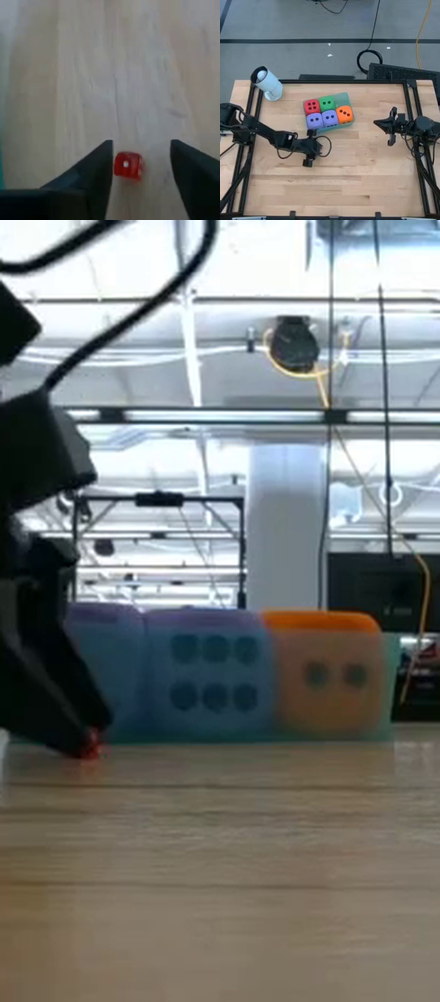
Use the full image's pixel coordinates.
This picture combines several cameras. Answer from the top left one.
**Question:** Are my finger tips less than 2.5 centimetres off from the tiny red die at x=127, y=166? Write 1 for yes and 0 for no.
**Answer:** 1

